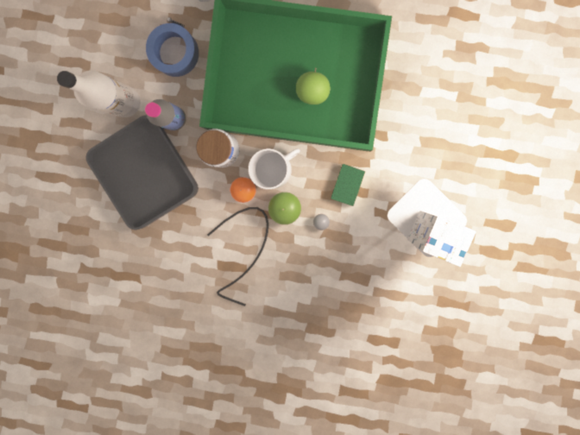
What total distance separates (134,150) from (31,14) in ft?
1.342

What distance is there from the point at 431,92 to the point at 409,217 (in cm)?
33.4

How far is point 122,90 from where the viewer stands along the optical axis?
48.44 inches

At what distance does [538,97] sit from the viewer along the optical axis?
1267mm

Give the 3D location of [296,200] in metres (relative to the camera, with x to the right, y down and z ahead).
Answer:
(0.015, -0.039, 1.272)

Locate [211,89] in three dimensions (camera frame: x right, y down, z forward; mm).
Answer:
(-182, -296, 1270)

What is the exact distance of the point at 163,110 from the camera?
1194 millimetres

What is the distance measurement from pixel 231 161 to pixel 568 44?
836mm

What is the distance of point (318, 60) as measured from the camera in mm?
1297

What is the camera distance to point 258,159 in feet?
4.308

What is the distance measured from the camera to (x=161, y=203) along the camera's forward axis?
4.421 feet

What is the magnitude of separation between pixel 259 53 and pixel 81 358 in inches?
34.43

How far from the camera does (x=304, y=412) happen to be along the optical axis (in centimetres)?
136.0

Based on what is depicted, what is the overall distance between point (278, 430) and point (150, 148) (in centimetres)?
76.7

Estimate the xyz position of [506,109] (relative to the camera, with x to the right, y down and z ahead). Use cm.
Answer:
(51.3, -25.7, 127.5)

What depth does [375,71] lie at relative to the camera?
128.8 cm

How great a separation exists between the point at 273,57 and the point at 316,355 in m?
0.731

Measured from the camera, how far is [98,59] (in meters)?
1.338
